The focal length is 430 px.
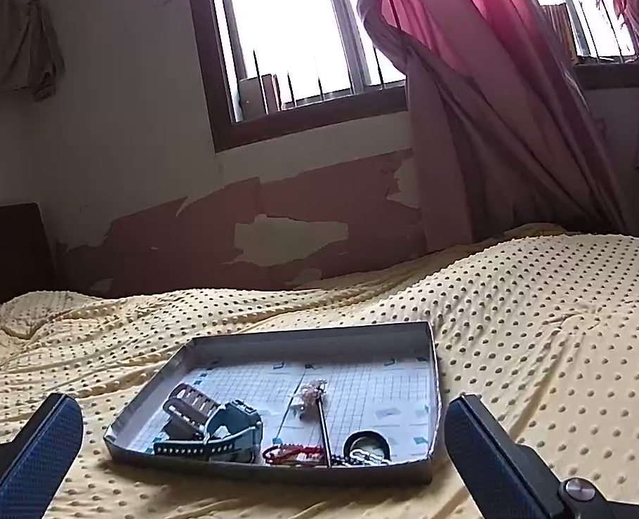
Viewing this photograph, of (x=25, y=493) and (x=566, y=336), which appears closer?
(x=25, y=493)

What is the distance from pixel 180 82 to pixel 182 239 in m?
0.56

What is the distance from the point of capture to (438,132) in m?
1.14

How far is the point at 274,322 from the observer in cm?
80.3

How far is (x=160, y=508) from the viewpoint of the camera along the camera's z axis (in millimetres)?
319

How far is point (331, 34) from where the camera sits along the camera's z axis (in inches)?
52.43

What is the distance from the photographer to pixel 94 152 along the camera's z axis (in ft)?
4.85

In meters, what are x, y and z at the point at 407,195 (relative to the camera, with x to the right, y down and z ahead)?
(0.261, -0.187, 1.250)

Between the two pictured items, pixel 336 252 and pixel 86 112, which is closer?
pixel 336 252

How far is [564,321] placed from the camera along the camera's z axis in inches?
18.06

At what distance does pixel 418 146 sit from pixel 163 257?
95.0 cm

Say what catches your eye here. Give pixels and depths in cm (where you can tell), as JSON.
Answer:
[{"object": "dark ring", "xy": [367, 443]}, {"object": "flower-topped hair stick", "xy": [314, 409], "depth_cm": 46.0}, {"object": "beige-strapped watch", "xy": [192, 404], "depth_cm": 42.2}, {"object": "teal watch", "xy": [237, 418], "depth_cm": 41.1}, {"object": "grey tray", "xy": [427, 369]}]

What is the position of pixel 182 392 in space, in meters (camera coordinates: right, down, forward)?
(-0.147, 0.146, 0.440)

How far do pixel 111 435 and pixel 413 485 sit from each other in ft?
1.07

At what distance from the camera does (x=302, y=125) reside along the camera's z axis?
1.29 metres

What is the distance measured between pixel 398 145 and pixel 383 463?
103.2 centimetres

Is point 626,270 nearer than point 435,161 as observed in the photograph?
Yes

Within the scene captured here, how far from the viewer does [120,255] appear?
1525mm
